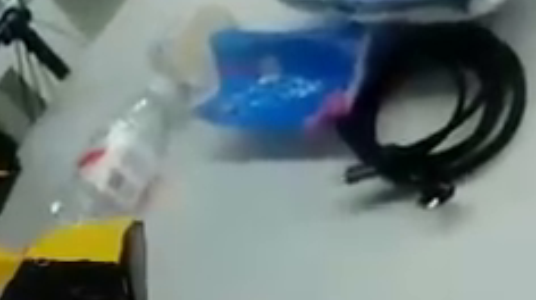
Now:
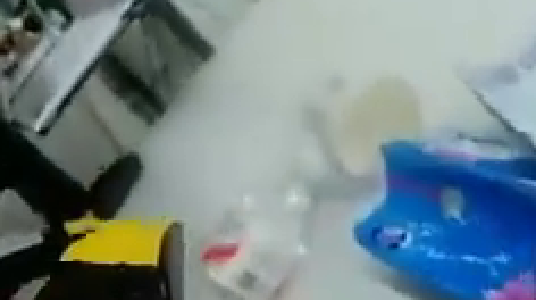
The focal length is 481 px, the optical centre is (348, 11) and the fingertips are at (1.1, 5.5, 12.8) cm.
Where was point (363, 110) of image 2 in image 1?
[195, 27]
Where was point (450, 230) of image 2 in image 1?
[272, 86]
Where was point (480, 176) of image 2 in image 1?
[289, 39]
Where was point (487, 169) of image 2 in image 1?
[294, 34]
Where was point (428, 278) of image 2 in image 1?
[260, 125]
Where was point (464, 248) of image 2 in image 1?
[284, 94]
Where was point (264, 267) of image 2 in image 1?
[129, 166]
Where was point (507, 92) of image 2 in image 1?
out of view
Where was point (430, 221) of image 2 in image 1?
[255, 86]
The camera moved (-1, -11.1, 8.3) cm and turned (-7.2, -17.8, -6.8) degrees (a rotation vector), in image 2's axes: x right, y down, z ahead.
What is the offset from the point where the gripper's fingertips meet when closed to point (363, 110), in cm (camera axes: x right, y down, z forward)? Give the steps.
Match in image 1: (195, 27)
Lens distortion: small
Without the rotation = (195, 27) rotated by (7.2, 17.8, 6.8) degrees = (352, -42)
Parallax in y = -42 - 110 = -152 px
Pixels from centre = -42 - 11 = -53 px
Depth = (focal length * move down - pixels from centre * move ahead) / parallax = (481 * (-11.1) - (-53) * 8.3) / (-152) = (-5339.1 - (-439.9)) / (-152) = -4899.2 / (-152) = 32.2 cm
Right of the camera = (x - centre x) * depth / focal length = (363 - 348) * 32.2 / 481 = 1.0 cm
Down from the camera = (y - centre y) * depth / focal length = (110 - 11) * 32.2 / 481 = 6.6 cm
Offset = (right, down, depth) - fingertips = (1.0, 6.6, 32.2) - (1.1, 5.5, 12.8) = (-0.1, 1.1, 19.4) cm
Would closing now pinch that exact spot? no
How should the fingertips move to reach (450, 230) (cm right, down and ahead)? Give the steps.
Match in image 1: (272, 86)
Lens distortion: too large to triangulate
Depth ~ 24.2 cm
Right of the camera ~ 5.7 cm
Down from the camera ~ 12.1 cm
Offset = (right, down, depth) - fingertips = (5.7, 12.1, 24.2) - (1.1, 5.5, 12.8) = (4.6, 6.6, 11.4) cm
Would closing now pinch that exact spot? no
